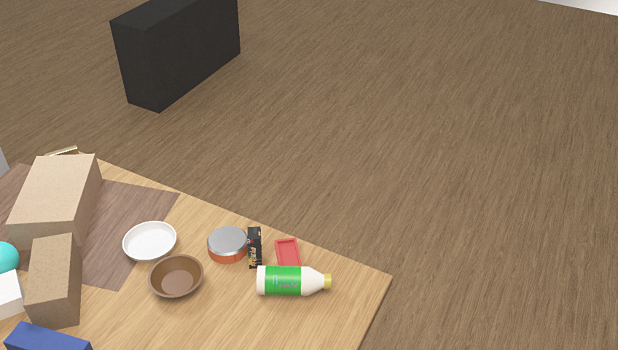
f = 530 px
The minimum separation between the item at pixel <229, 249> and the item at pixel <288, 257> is 56 millimetres.
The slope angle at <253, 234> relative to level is 0°.
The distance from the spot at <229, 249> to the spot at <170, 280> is 130 millimetres.
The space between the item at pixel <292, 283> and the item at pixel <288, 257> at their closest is 7 millimetres.
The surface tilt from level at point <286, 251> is 0°.
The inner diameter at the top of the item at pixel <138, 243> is 104 millimetres.
